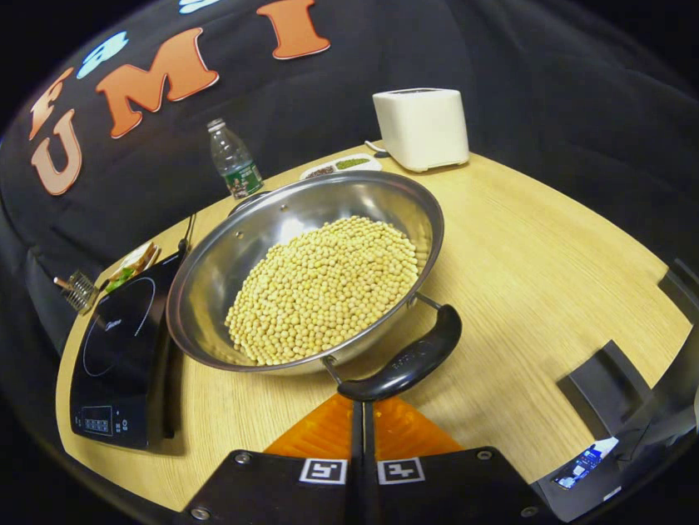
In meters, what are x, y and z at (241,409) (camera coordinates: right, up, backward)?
(-0.094, -0.140, -0.183)

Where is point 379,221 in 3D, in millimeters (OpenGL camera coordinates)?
(32, 51, -288)

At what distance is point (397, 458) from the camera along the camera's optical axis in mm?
70

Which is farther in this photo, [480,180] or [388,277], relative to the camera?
[480,180]

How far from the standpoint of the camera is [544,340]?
156 millimetres

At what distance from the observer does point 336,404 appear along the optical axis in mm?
115

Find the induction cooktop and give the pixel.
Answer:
(117, 357)

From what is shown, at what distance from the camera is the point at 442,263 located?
256mm

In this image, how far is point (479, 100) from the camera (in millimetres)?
691

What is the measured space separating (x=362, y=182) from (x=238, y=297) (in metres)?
0.199

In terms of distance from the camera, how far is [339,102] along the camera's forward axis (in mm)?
663

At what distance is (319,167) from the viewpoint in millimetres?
589

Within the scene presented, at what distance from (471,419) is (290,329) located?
166mm

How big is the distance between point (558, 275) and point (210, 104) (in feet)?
2.789

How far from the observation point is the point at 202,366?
0.232m

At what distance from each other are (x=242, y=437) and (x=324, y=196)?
0.977ft

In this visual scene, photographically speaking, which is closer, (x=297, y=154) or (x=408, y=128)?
(x=408, y=128)

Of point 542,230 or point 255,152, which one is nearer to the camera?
point 542,230
